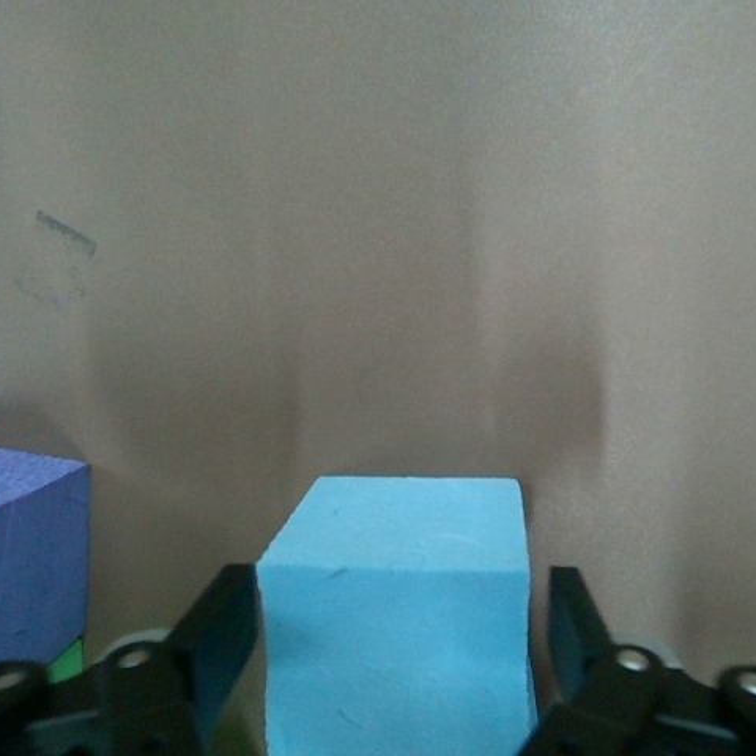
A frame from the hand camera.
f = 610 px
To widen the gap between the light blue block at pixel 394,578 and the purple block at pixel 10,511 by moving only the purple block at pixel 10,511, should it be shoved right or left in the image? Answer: left
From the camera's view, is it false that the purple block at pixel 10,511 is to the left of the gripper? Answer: no
